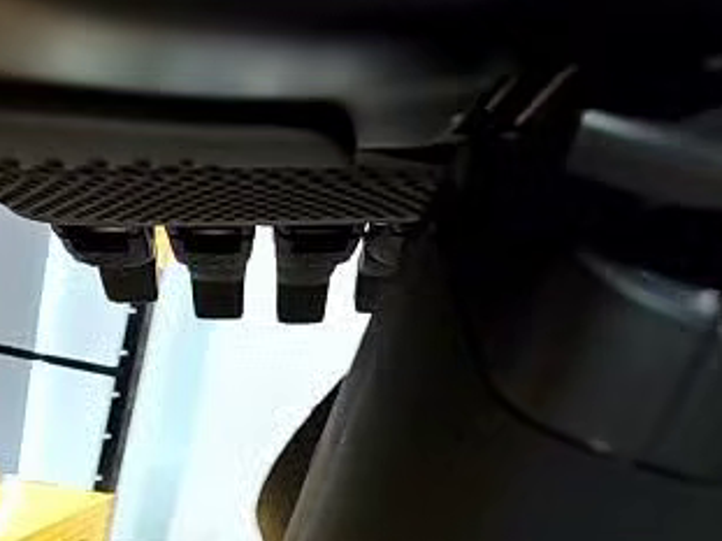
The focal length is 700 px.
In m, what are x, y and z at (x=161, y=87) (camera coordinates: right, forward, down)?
(-0.015, 0.055, -0.014)

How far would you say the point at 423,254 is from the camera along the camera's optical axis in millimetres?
64

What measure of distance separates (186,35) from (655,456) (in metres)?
0.045

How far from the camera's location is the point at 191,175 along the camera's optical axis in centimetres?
7.9

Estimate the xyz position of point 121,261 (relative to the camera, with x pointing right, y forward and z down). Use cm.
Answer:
(-4.5, 13.0, -0.2)

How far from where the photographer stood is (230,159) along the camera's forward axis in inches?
2.53

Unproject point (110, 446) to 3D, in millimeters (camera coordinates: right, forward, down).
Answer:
(-343, 913, 241)

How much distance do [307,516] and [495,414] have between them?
29 millimetres

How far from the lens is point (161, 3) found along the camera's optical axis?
5.0 cm

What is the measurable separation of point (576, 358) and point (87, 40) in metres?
0.042

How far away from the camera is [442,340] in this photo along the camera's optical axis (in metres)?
0.059

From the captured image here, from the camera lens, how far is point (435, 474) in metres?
0.058

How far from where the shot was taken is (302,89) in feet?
0.182

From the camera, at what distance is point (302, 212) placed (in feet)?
0.294

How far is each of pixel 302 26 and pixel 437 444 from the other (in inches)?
1.33

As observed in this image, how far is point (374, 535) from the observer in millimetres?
63

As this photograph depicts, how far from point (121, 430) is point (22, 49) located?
0.950m
